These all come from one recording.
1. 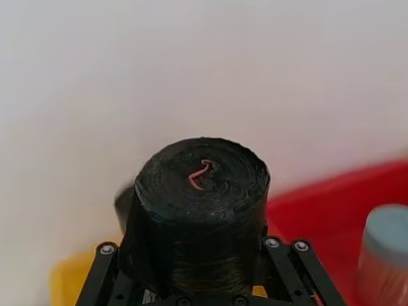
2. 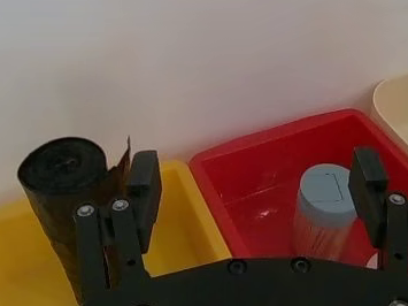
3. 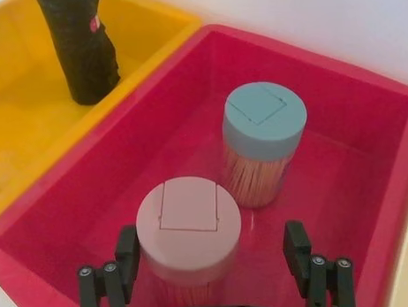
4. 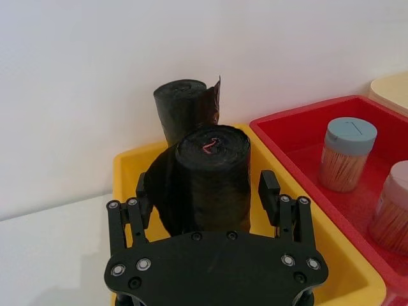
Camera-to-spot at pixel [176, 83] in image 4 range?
10.1 inches
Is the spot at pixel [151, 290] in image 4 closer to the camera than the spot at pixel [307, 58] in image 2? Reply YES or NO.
YES
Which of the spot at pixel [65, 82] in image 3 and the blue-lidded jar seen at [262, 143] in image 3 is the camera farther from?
The spot at pixel [65, 82] in image 3
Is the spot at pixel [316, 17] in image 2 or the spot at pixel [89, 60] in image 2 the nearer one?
The spot at pixel [89, 60] in image 2
